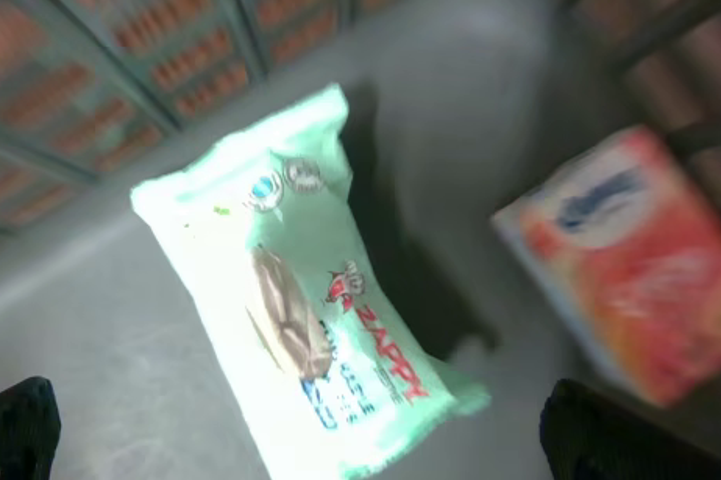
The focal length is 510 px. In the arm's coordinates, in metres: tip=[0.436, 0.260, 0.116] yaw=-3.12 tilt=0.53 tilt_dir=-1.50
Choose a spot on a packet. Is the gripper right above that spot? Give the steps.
Packet: at (345, 396)
Going straight down, the gripper lands at: (299, 355)
Gap right in the image ≈ 0.014 m
Gap up in the image ≈ -0.011 m
Image right, in the arm's axes = (cos(yaw), sin(yaw)) = (cos(-3.12), sin(-3.12)) = (-1.000, -0.022)
Image up, in the arm's axes = (-sin(yaw), cos(yaw)) = (0.022, -1.000)
Move = gap right × image right + gap up × image up = 0.014 × (-1.000, -0.022) + (-0.011) × (0.022, -1.000) = (-0.014, 0.011) m
Target = tip + move = (0.436, 0.260) + (-0.014, 0.011) = (0.422, 0.271) m
Length of the move = √((-0.014)² + 0.011²) = 0.018 m
Lined up (within 0.02 m)? 0.018 < 0.02, so yes
